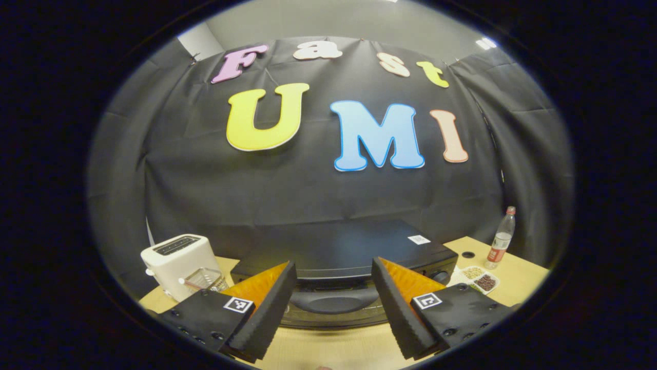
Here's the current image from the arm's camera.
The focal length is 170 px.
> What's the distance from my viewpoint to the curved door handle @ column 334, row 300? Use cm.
15.6
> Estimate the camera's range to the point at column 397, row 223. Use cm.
38.4
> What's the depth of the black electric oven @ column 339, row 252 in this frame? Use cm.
25.6
